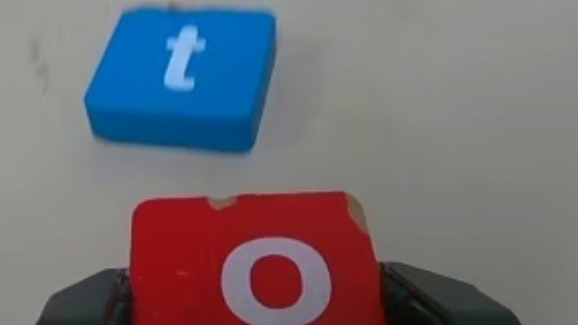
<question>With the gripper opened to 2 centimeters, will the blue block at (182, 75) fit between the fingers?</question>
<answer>no</answer>
